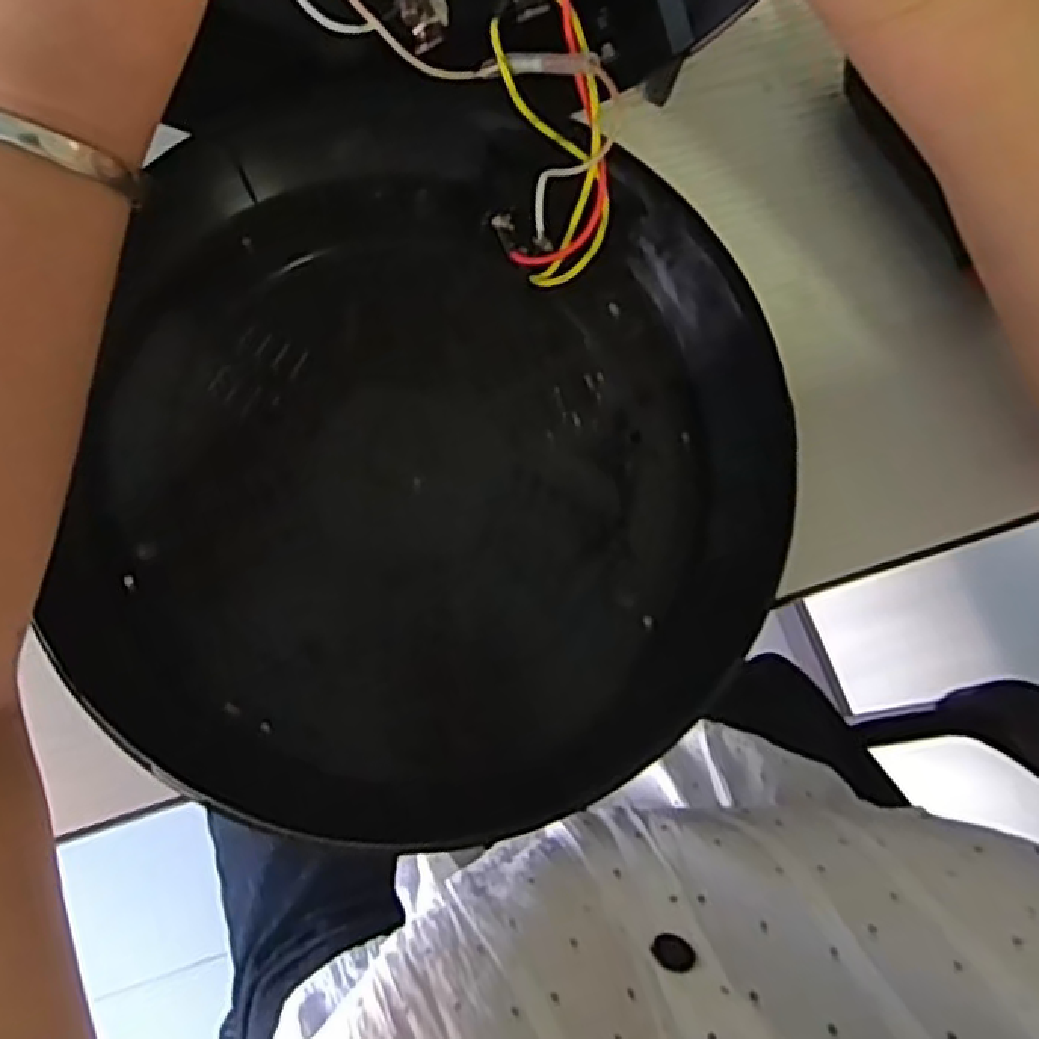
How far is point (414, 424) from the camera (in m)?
0.30
